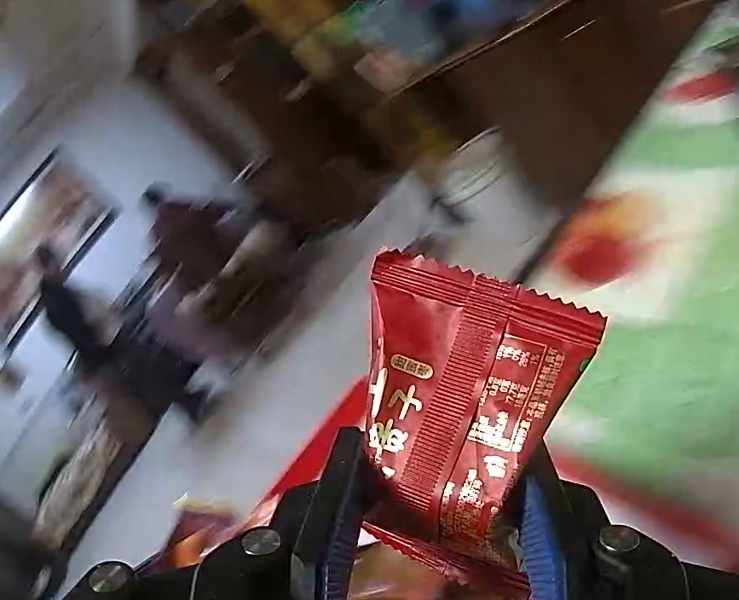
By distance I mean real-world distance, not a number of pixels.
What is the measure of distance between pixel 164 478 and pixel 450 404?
355.0 centimetres

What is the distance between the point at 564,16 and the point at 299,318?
96.71 inches

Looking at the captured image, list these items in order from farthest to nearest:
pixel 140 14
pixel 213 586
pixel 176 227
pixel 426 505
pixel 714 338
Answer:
pixel 140 14, pixel 176 227, pixel 714 338, pixel 426 505, pixel 213 586

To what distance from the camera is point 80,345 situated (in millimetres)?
3800

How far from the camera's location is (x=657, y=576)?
59 millimetres

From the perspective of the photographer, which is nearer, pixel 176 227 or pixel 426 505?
pixel 426 505

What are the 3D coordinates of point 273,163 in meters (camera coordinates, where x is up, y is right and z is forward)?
(1.075, -0.777, 4.026)

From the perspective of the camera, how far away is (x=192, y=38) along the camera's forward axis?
10.967ft

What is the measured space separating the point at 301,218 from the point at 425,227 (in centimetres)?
195.7

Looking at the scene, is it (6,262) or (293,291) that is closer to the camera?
(293,291)

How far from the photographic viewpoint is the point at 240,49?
11.511 ft

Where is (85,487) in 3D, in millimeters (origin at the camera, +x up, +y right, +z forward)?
(-1551, -2450, 3785)

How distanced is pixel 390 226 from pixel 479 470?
324.6cm

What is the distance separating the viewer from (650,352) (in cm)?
23.5

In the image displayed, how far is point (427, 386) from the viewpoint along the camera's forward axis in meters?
0.104

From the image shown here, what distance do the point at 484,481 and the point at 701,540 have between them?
90mm

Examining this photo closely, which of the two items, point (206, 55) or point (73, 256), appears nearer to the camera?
point (206, 55)

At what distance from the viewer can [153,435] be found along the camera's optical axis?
403.2cm

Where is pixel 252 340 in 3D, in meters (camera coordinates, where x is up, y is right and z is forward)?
(-0.255, -0.749, 3.302)

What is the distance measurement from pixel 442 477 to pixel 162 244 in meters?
3.092

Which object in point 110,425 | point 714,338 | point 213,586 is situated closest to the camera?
point 213,586

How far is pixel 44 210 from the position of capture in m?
4.409

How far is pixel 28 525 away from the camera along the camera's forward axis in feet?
12.338
